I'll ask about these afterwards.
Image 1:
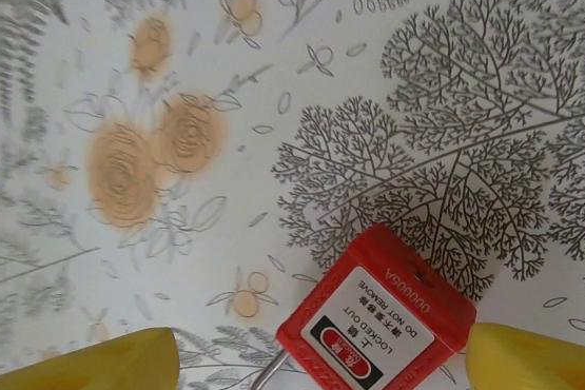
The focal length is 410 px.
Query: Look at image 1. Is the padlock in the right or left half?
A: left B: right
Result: B
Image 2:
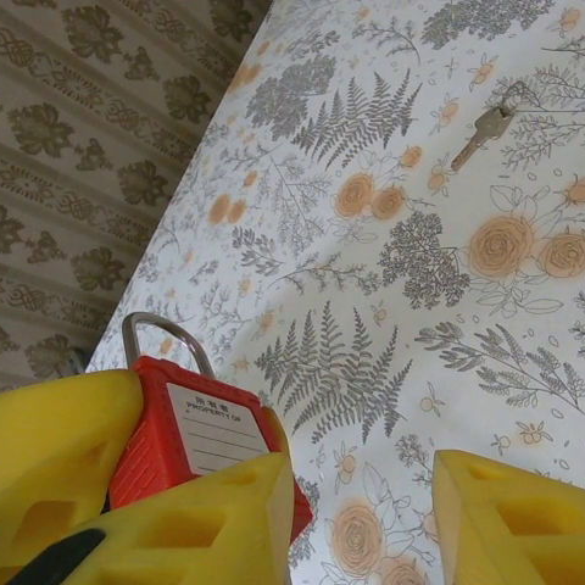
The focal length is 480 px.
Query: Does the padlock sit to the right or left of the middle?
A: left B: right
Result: A
